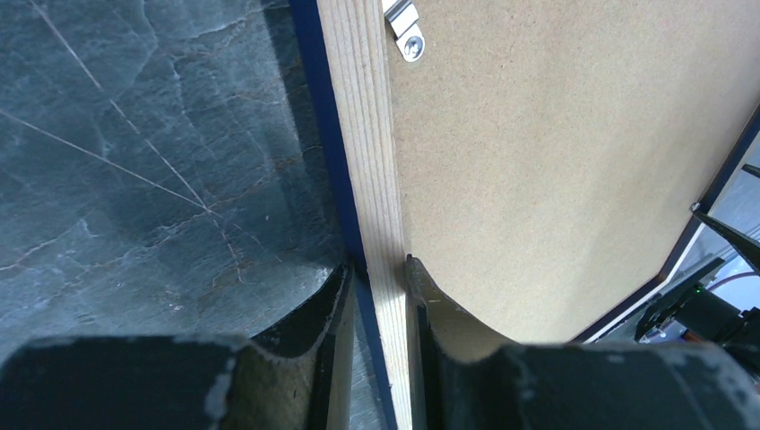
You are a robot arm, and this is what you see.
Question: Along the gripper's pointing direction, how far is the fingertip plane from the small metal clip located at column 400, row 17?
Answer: 2.4 centimeters more.

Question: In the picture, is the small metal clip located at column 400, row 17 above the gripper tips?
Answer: Yes.

